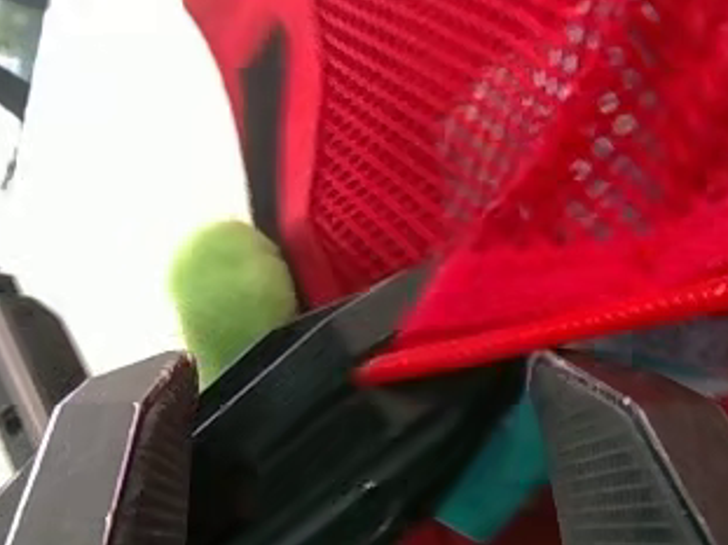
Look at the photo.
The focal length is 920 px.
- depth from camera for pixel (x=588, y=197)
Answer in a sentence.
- Pixel (x=588, y=197) lies at roughly 11.6 cm from the camera.
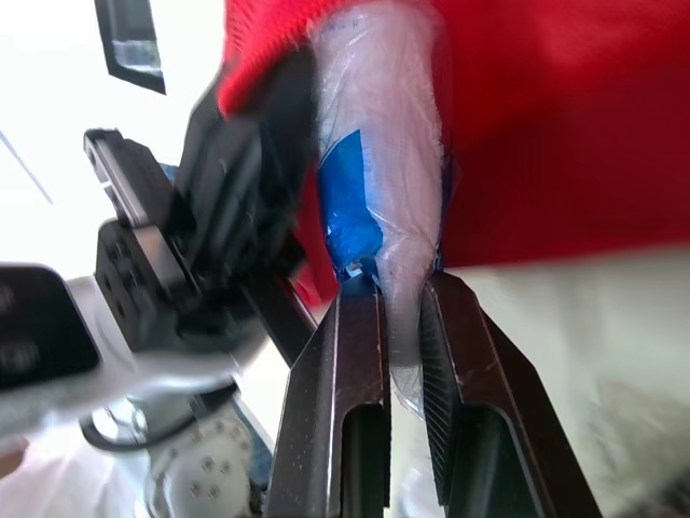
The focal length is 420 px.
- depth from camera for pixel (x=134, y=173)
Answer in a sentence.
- Pixel (x=134, y=173) lies at roughly 14.4 cm from the camera.
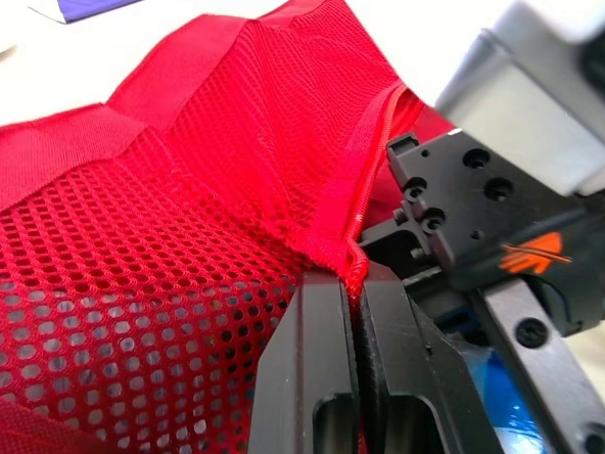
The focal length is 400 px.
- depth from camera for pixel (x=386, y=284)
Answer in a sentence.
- Pixel (x=386, y=284) lies at roughly 7.7 cm from the camera.
